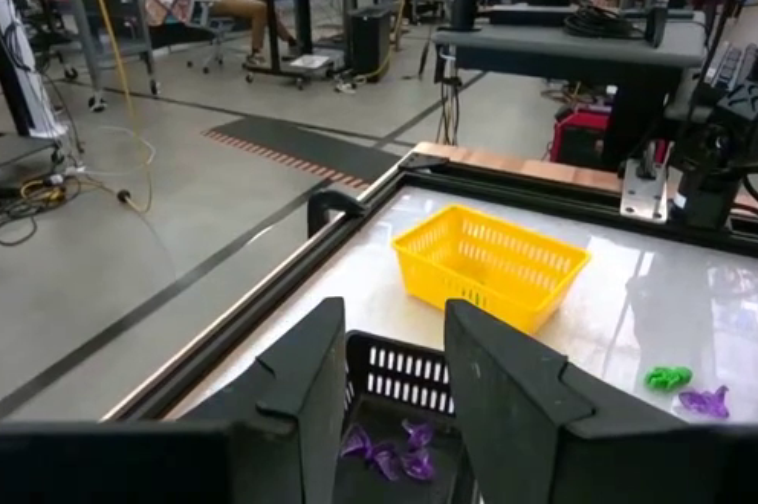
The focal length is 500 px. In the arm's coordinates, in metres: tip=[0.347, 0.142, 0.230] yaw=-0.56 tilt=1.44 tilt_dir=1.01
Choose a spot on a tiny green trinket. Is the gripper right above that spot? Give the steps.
Tiny green trinket: at (668, 379)
Spot straight below the gripper: below the image
Gap right in the image ≈ 0.234 m
Gap up in the image ≈ 0.196 m
Image right, in the arm's axes = (cos(yaw), sin(yaw)) = (cos(-0.56), sin(-0.56)) = (0.847, -0.531)
Image up, in the arm's axes = (-sin(yaw), cos(yaw)) = (0.531, 0.847)
Move = gap right × image right + gap up × image up = 0.234 × (0.847, -0.531) + 0.196 × (0.531, 0.847) = (0.302, 0.042) m
Target = tip + move = (0.347, 0.142) + (0.302, 0.042) = (0.649, 0.184) m
Length of the move = √(0.302² + 0.042²) = 0.305 m
Lined up (within 0.02 m)? 0.305 ≥ 0.02, so no
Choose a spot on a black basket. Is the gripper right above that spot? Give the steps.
Black basket: at (399, 390)
Spot straight below the gripper: below the image
Gap right in the image ≈ 0.025 m
Gap up in the image ≈ 0.183 m
Image right, in the arm's axes = (cos(yaw), sin(yaw)) = (cos(-0.56), sin(-0.56)) = (0.847, -0.531)
Image up, in the arm's axes = (-sin(yaw), cos(yaw)) = (0.531, 0.847)
Move = gap right × image right + gap up × image up = 0.025 × (0.847, -0.531) + 0.183 × (0.531, 0.847) = (0.118, 0.142) m
Target = tip + move = (0.347, 0.142) + (0.118, 0.142) = (0.465, 0.284) m
Length of the move = √(0.118² + 0.142²) = 0.185 m
Lined up (within 0.02 m)? 0.185 ≥ 0.02, so no
